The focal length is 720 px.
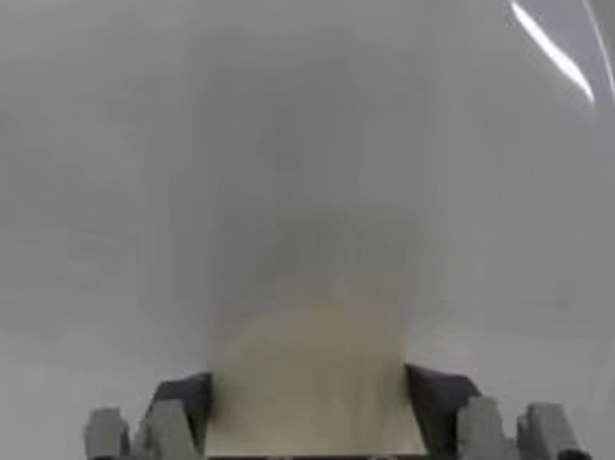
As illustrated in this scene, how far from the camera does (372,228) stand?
0.848 ft

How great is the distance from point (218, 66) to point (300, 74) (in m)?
0.03

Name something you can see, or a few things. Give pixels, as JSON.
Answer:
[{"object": "baozi", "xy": [309, 367]}]

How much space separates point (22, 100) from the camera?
0.22 meters

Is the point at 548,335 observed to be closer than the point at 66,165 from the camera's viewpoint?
No

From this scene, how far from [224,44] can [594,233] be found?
0.15 m

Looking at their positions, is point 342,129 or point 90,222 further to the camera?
point 342,129

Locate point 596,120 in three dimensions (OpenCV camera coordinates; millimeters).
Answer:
(106, -40, 266)

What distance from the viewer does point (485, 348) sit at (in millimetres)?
271

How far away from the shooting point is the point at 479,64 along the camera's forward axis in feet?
0.85

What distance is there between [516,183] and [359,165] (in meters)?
0.06

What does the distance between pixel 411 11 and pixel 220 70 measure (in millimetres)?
72

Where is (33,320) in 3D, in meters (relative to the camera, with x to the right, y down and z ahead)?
(-0.087, 0.028, 0.223)

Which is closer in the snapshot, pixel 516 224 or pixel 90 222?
pixel 90 222

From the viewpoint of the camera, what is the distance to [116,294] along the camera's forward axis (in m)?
0.23

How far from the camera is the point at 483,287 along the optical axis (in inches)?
10.63

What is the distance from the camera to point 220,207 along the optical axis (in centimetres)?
24.1

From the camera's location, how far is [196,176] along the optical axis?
0.24 meters
